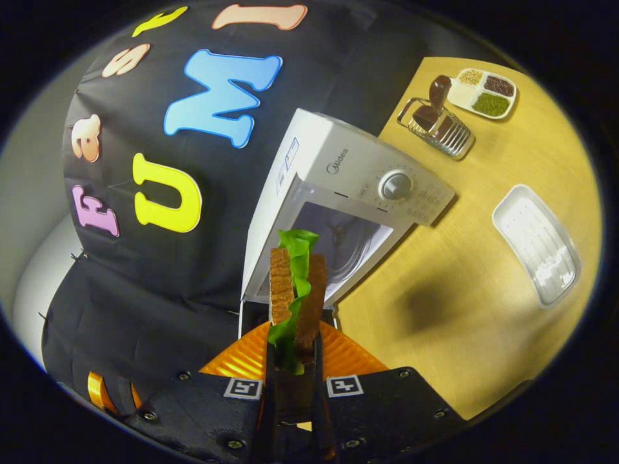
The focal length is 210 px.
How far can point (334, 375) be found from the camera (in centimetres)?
7.3

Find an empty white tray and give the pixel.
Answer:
(536, 241)

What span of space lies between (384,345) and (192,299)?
33.69 inches

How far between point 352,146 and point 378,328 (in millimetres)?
379

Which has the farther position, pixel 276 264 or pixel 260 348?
pixel 276 264

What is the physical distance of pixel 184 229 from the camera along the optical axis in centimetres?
66.4

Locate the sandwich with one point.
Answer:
(296,283)

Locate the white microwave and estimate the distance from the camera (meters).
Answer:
(355, 187), 0.230 meters

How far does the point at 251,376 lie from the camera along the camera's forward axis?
6.9cm

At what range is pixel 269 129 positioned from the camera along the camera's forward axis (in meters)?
0.49

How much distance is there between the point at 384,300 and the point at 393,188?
0.885ft

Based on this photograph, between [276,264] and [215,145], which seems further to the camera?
[215,145]

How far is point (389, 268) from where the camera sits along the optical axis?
39.6 centimetres

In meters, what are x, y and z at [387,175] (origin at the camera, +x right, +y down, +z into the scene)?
(0.092, -0.075, 0.223)

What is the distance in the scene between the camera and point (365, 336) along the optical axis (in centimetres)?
38.9

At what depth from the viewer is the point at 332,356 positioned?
0.09 meters

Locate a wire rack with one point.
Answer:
(439, 125)

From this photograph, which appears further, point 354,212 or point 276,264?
point 354,212

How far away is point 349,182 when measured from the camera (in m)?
0.22

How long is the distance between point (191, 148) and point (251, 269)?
1.479 feet

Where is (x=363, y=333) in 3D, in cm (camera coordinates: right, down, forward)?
(12.6, 25.5, 40.1)

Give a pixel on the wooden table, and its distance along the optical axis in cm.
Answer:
(458,309), 22.3 cm
